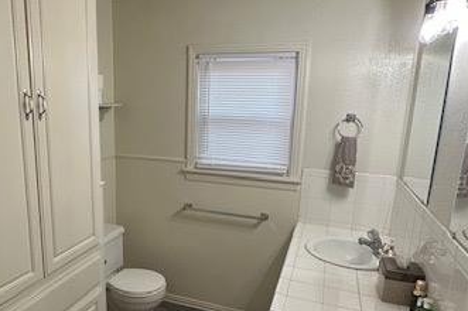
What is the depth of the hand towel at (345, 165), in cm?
222.7
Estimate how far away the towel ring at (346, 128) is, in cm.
222.9
